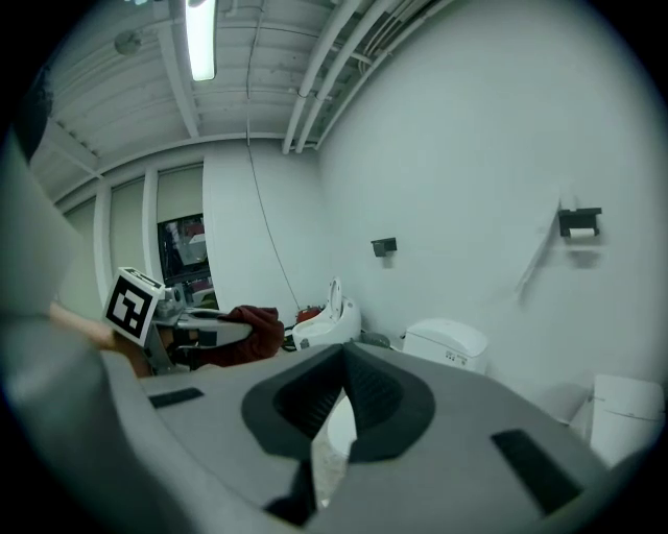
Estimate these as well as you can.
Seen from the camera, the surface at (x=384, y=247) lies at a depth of 113.2 cm.
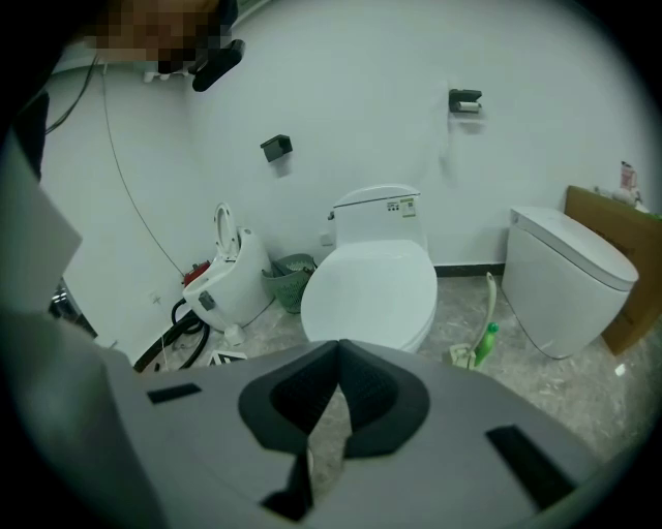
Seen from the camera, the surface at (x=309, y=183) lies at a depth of 97.4 cm.
